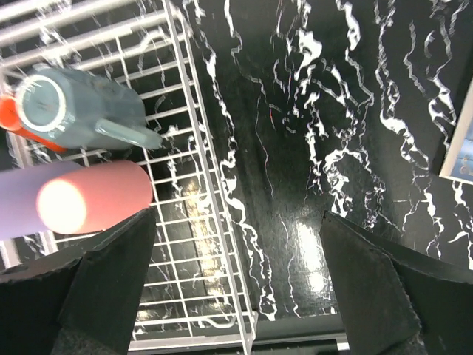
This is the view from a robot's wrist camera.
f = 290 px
Suppose I flip the picture like a mirror. Where does the pink cup at column 87, row 200 land relative to the small orange cup at column 10, row 122: right or left? -> Left.
Suppose the pink cup at column 87, row 200 gets towed away from the small orange cup at column 10, row 122. Which side of the pink cup at column 87, row 200 is at the front, right or left? -> Right.
Cropping in from just one edge, from which edge, bottom or top, would the pink cup at column 87, row 200 survive longer than the small orange cup at column 10, row 122? -> Top.
